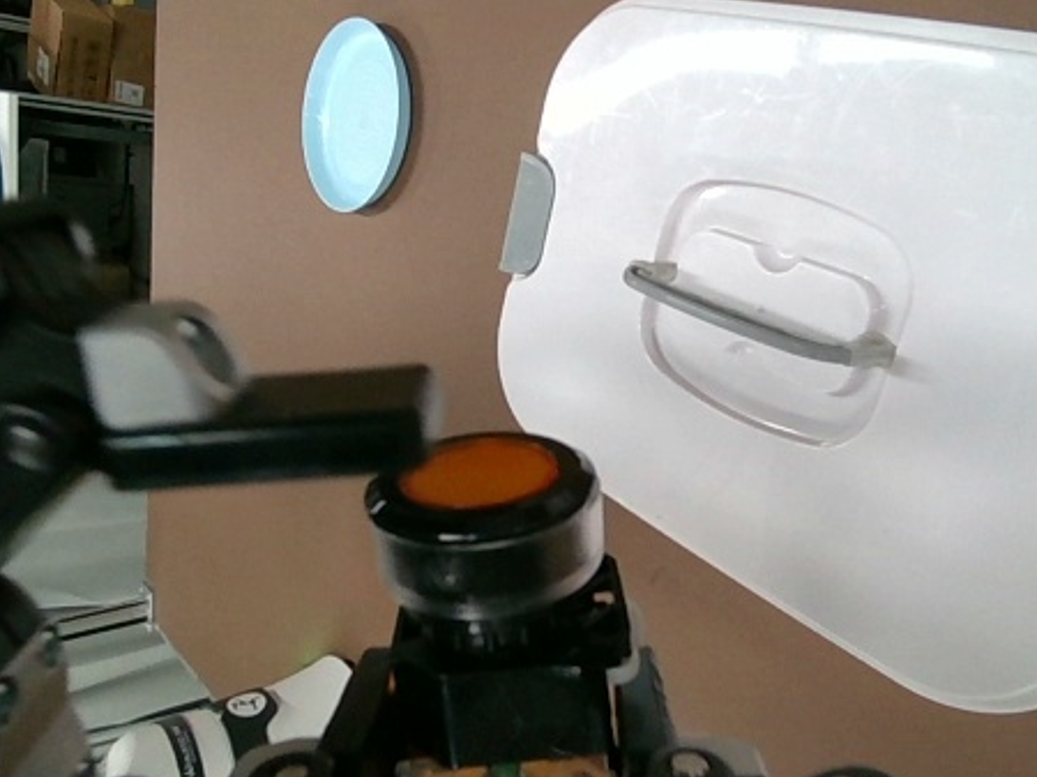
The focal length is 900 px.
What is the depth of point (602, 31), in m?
0.425
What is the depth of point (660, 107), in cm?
40.6
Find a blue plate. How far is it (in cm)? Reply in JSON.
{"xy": [360, 104], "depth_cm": 87.7}
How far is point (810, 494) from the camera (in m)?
0.363
